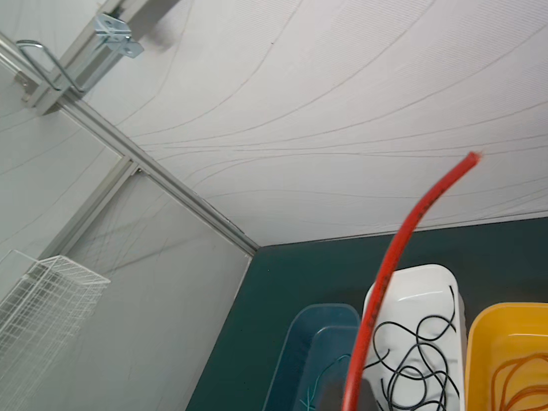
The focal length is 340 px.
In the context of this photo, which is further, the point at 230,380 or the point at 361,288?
the point at 230,380

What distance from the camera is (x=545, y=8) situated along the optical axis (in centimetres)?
29.9

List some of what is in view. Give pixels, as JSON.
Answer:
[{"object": "red cable", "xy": [391, 255]}]

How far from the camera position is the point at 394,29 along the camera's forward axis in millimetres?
388

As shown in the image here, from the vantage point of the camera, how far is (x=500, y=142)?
43.6cm

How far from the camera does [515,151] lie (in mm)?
437

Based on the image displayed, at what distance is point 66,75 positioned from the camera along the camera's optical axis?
62.9 centimetres

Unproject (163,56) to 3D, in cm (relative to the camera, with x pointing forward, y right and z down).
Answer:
(58.9, -16.8, -22.5)

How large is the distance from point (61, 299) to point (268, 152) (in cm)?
46.9

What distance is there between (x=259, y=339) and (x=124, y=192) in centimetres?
44.1

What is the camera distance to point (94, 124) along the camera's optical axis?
2.665 feet

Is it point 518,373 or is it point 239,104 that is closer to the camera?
point 518,373

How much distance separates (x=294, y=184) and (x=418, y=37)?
391mm

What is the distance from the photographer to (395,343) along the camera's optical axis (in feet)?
1.758

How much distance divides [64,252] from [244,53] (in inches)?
20.41

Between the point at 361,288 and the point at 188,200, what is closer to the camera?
the point at 361,288

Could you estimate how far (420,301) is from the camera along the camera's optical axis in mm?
541

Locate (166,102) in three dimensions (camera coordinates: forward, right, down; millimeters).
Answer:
(681, -189, -180)
